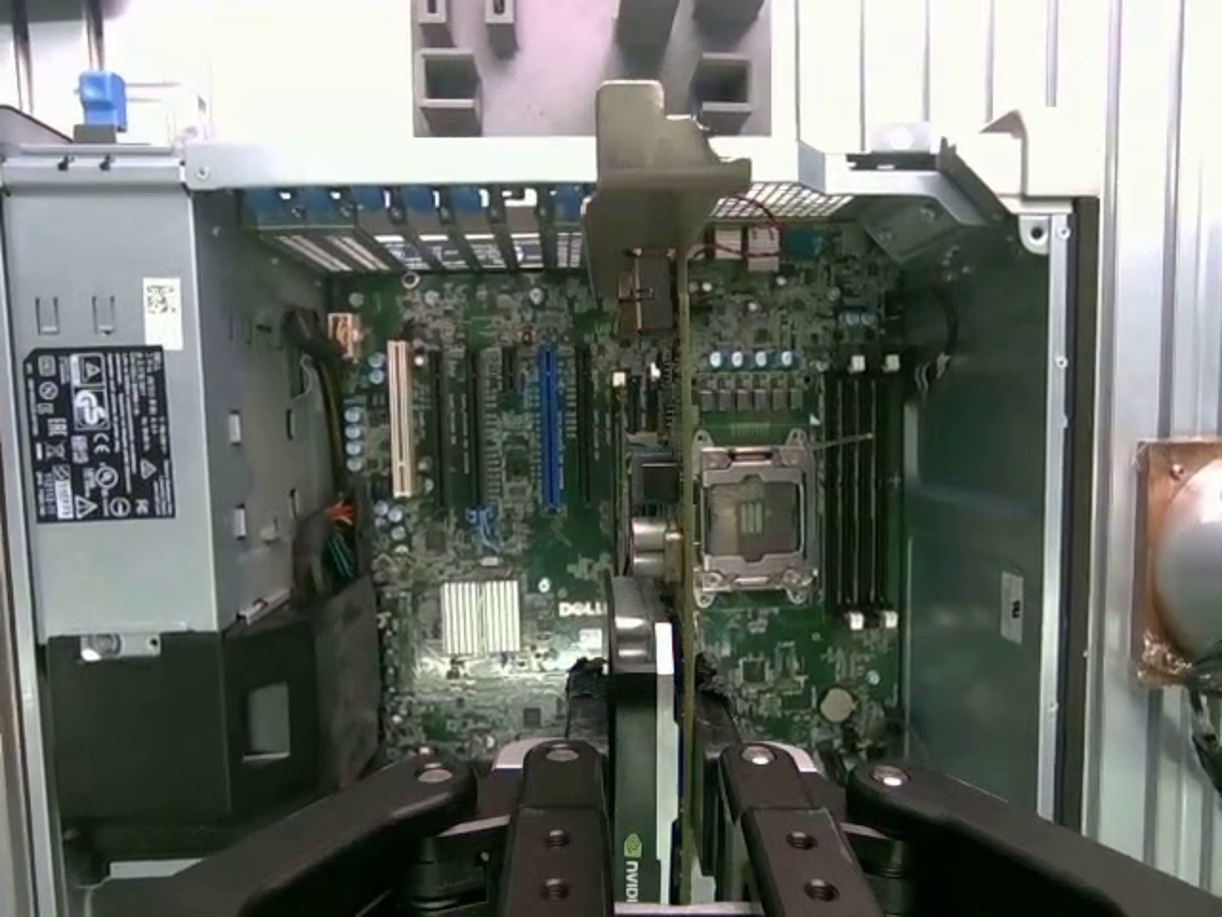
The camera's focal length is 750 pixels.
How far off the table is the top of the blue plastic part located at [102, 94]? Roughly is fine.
roughly 16 centimeters
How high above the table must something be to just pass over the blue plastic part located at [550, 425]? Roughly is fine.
roughly 3 centimeters
